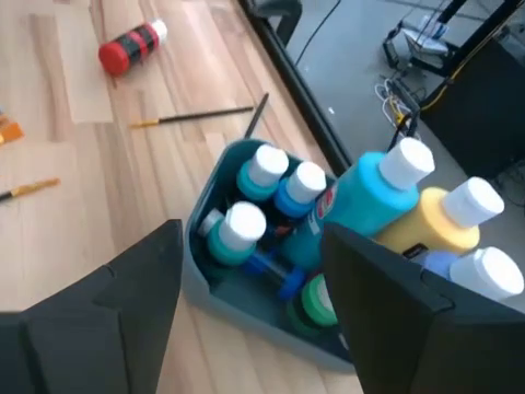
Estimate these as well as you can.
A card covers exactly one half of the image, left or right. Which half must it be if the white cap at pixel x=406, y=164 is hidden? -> right
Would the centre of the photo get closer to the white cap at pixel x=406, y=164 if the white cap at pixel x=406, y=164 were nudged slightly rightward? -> no
